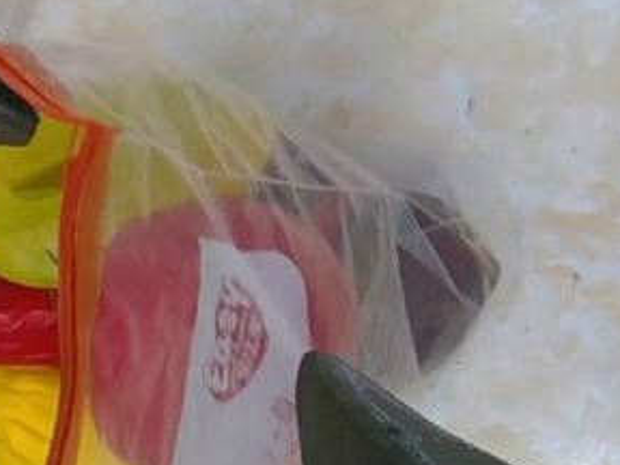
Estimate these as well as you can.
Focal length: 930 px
1. Which would the camera see as farther away: the spot at 246,278 or the spot at 603,177?
A: the spot at 246,278
B: the spot at 603,177
B
2. From where the camera stands, is the spot at 192,308 or the spot at 405,188 closer?
A: the spot at 192,308
B: the spot at 405,188
A
3. How far apart are the spot at 246,278 and the spot at 405,188 in real space, point to point?
A: 14 inches
B: 9 inches
C: 6 inches
B
4. Give me the range from the camera to the spot at 186,420.
A: 7 inches
B: 16 inches
C: 25 inches
D: 10 inches
A
5. More than 14 inches between the camera and the spot at 89,190?
A: No
B: Yes
A
